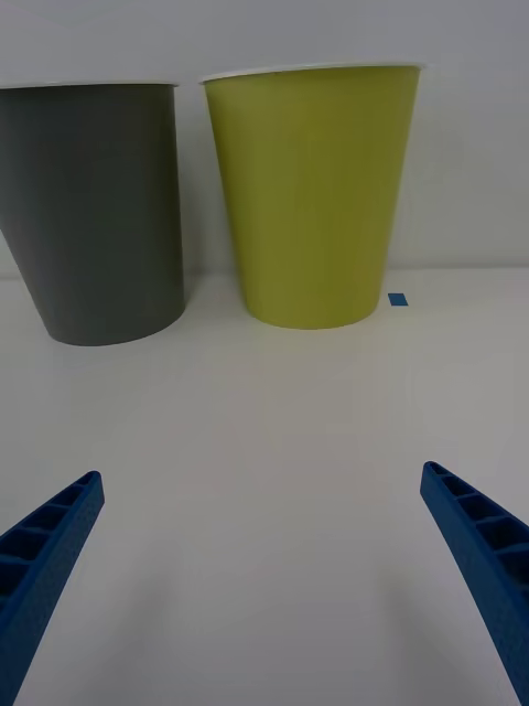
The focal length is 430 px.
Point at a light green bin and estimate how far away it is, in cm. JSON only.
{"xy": [314, 199], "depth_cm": 37.9}
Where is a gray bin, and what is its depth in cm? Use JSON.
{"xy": [99, 221], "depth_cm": 37.9}
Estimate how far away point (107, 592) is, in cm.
21.3
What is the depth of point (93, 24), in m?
0.460
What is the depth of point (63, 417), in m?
0.339
